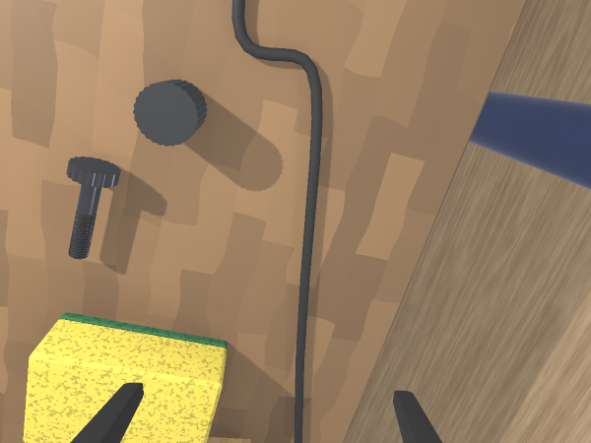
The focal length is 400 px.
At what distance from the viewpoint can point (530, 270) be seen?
62.3 centimetres

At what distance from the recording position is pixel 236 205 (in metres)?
0.23

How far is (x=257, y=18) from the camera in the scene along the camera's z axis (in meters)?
0.19

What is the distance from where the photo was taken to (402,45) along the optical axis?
0.20m

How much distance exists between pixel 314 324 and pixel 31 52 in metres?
0.22

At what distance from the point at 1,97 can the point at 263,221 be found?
146 millimetres

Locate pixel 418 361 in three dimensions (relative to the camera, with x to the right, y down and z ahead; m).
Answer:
(0.275, 0.314, 0.888)

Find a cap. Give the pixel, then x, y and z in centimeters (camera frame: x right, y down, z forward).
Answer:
[169, 111], at (-5.6, -4.9, 17.7)

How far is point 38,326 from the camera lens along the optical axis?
249 millimetres

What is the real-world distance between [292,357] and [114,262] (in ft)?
0.43

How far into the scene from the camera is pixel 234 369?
0.27 metres

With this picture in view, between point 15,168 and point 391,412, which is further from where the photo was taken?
point 391,412

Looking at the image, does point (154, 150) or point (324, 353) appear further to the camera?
point (324, 353)

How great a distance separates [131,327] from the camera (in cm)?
24.9

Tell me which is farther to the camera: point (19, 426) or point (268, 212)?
point (19, 426)

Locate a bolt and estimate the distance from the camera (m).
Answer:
(89, 198), 0.204 m

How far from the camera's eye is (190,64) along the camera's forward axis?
199 millimetres

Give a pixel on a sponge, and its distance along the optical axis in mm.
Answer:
[111, 360], 221 mm

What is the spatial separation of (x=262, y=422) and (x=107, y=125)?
0.748 feet

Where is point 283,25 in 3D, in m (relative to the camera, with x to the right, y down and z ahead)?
(-0.006, -0.097, 0.195)
